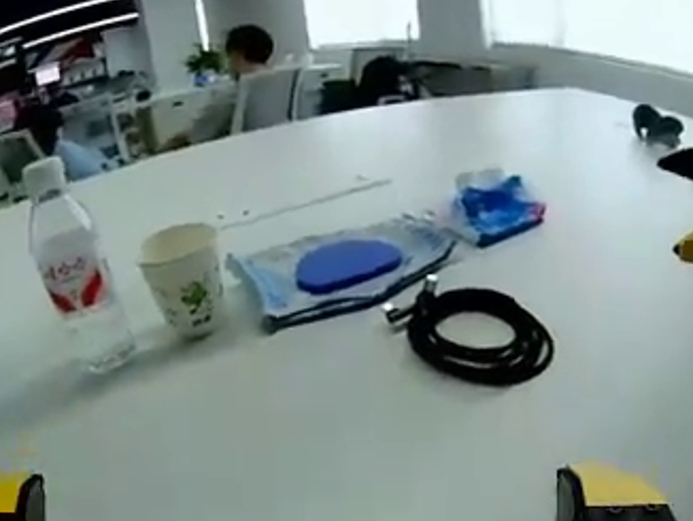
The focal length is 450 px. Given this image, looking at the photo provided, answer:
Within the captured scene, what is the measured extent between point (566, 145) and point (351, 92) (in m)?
2.13

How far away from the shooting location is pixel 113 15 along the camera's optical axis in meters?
4.93

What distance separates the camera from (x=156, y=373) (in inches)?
12.82

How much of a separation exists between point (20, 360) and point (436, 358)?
377mm

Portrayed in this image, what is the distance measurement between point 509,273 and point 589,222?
0.630 ft

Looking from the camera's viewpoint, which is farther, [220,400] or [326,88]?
[326,88]

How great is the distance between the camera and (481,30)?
266.3cm

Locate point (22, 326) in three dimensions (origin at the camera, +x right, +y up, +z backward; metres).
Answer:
(-0.350, -0.068, -0.393)

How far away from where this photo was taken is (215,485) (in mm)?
232

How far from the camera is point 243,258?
434 mm

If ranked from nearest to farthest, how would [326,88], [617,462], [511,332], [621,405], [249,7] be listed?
1. [617,462]
2. [621,405]
3. [511,332]
4. [326,88]
5. [249,7]

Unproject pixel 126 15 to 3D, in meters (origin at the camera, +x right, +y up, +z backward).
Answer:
(-2.900, 3.471, -5.030)

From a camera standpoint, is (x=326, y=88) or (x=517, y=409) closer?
(x=517, y=409)

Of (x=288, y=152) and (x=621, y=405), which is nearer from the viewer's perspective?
(x=621, y=405)

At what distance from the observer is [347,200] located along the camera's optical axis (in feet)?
2.04

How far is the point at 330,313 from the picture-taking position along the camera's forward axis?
15.02 inches

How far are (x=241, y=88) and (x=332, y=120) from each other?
769 millimetres

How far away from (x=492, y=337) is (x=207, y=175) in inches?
25.53

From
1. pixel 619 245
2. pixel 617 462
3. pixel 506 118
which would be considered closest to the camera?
pixel 617 462

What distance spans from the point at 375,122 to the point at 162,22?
203.57 inches

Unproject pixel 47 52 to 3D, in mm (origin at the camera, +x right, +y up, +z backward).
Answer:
(-3818, 2876, -4530)

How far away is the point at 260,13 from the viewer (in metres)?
5.02

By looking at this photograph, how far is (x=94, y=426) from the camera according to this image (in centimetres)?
27.2
